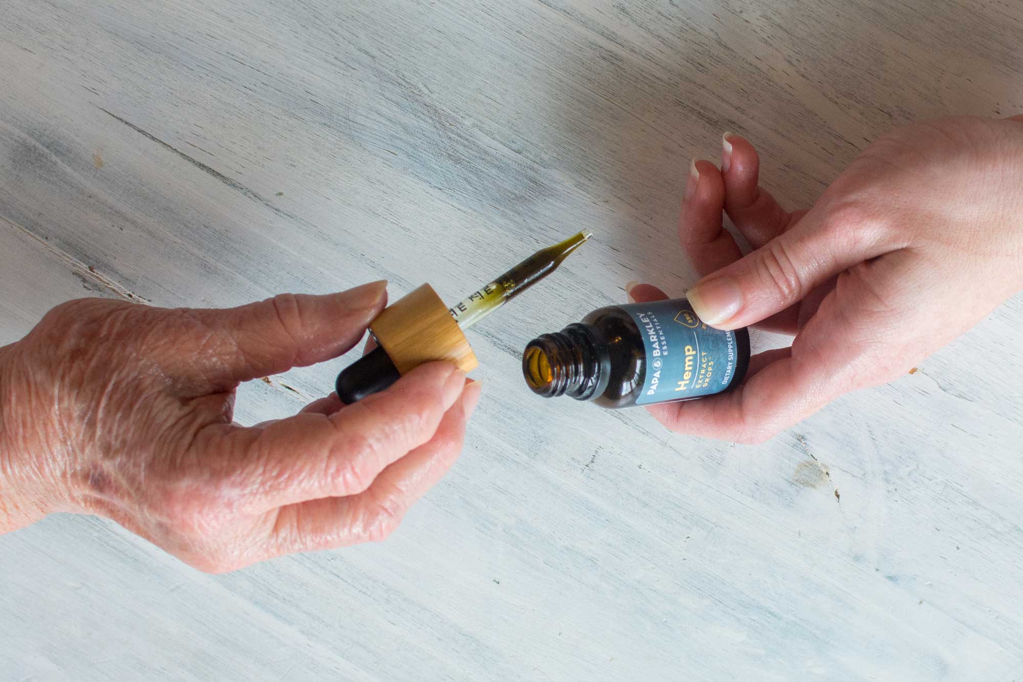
1. will need to grip the amber glass bottle seen at column 636, row 357, how wide is it
29 millimeters.
2. Please check if the blue label seen at column 682, row 352's width goes beyond 20 millimeters. Answer yes or no.
Yes.
3. How long is the amber glass bottle seen at column 636, row 357?
66 millimeters.
4. How much length does the wooden dropper cap seen at column 406, row 345 have?
34 millimeters.
5. Estimate the distance from the camera to the amber glass bottle seen at column 636, row 357.
222 millimeters.
